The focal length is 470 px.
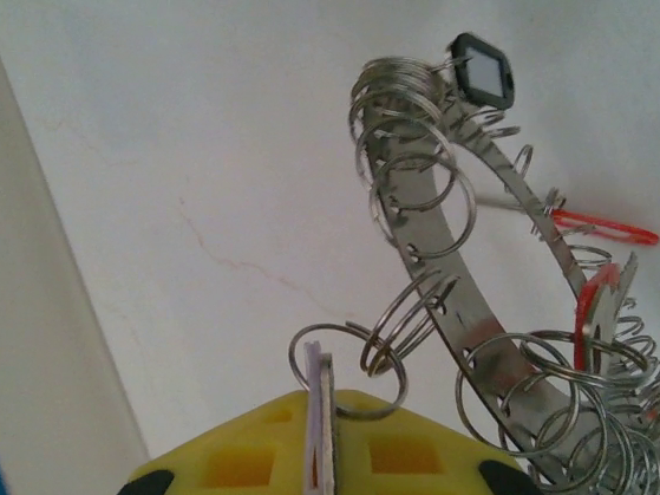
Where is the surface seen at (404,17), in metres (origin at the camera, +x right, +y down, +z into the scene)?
(0.044, -0.135, 0.271)

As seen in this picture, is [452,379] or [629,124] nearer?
[629,124]

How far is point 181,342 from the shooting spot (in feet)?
1.505

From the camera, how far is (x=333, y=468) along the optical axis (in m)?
0.061

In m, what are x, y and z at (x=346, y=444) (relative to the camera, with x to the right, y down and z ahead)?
(0.002, 0.029, 0.069)

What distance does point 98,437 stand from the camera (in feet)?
1.753

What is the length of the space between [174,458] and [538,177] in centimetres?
23.3

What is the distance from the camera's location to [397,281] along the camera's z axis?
30.7cm

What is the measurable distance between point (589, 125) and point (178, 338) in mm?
393

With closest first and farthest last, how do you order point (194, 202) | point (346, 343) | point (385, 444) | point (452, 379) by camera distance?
point (385, 444), point (452, 379), point (346, 343), point (194, 202)

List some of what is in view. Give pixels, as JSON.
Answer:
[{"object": "dark key", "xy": [484, 70]}, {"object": "toothed band", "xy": [444, 225]}]

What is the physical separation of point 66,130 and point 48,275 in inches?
7.02

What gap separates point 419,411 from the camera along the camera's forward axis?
31.6 cm

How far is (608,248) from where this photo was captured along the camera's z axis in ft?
0.766

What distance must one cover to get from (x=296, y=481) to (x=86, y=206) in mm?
536

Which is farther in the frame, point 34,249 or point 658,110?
point 34,249

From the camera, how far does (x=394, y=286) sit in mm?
308

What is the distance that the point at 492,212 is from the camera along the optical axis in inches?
10.34
